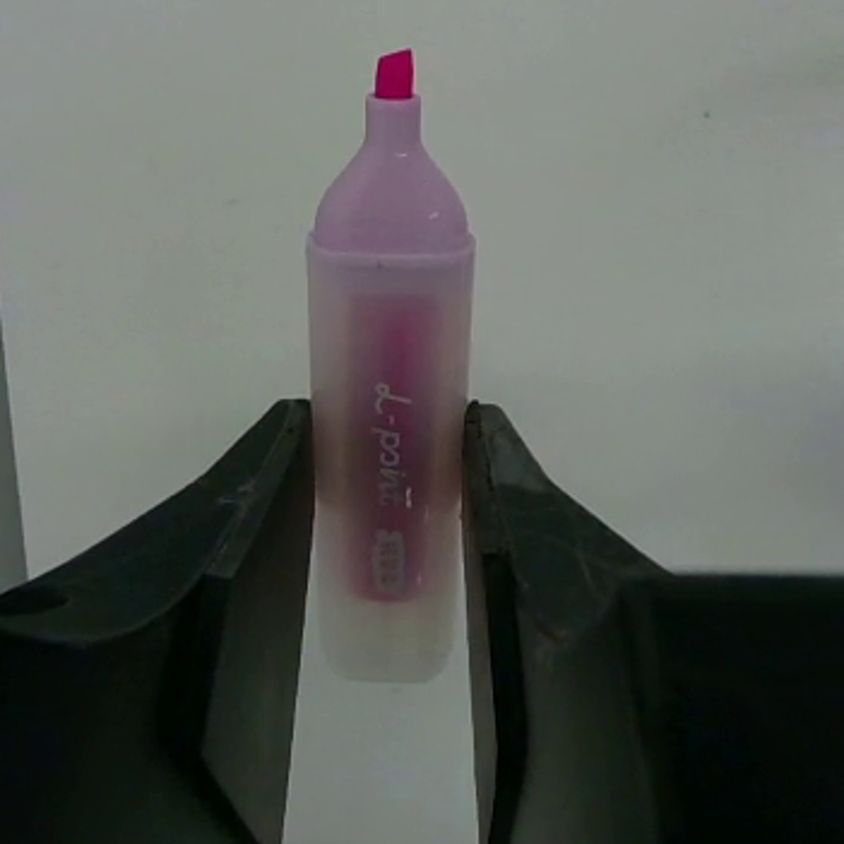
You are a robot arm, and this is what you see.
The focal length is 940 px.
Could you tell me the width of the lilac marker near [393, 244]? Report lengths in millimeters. 22
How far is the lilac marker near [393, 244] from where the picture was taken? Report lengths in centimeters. 12.4
